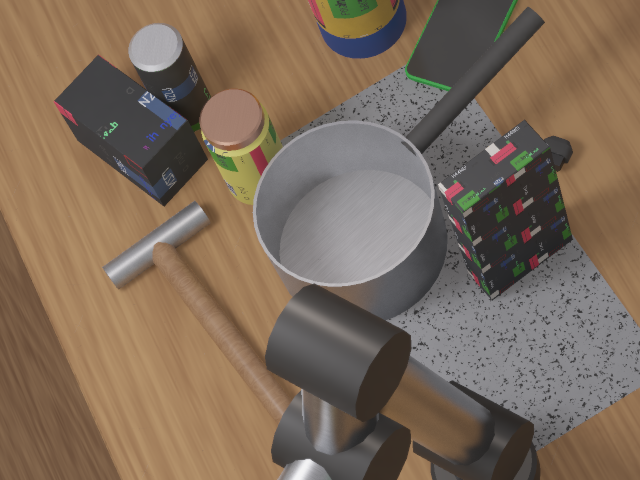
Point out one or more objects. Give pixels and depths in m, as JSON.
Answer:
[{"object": "pot", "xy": [368, 199], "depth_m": 2.334}, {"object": "box", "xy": [131, 130], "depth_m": 2.327}]

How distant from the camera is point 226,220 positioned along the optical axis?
2361 mm

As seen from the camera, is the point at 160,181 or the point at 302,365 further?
the point at 160,181

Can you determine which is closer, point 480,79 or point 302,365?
point 302,365

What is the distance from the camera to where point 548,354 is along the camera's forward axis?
2233mm

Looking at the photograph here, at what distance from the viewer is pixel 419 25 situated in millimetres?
2412

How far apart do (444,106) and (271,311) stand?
25.7 cm

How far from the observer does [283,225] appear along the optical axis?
233.7cm

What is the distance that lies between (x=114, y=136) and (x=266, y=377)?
280 mm

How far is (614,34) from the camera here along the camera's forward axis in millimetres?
2364

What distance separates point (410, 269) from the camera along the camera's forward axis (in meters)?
2.221

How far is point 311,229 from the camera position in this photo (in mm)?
2333

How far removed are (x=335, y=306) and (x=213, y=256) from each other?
24.20 inches

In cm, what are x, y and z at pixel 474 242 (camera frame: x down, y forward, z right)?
(0.2, 215.6, 13.7)

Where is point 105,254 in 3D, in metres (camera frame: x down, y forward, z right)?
(0.014, 2.371, -0.209)

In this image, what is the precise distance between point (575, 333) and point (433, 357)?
0.133m

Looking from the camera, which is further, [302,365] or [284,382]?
[284,382]

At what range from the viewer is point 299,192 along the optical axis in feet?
7.672
